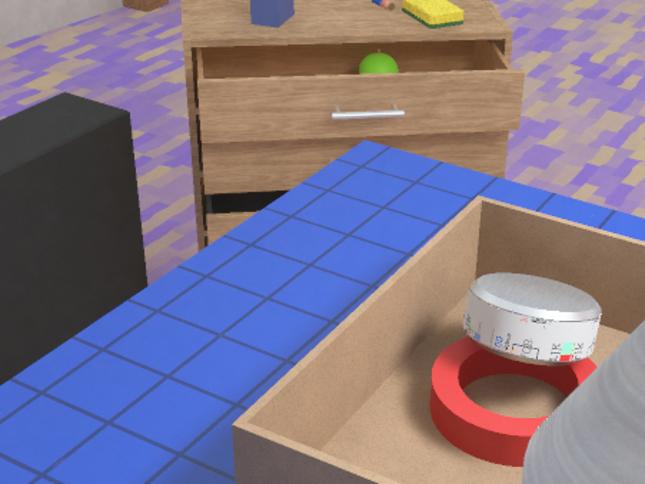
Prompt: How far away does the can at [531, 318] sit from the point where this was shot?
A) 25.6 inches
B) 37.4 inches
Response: A) 25.6 inches

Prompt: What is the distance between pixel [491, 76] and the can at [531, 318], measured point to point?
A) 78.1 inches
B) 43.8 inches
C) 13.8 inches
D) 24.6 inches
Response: B) 43.8 inches

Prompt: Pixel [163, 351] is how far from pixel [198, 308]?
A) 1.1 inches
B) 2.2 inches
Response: B) 2.2 inches

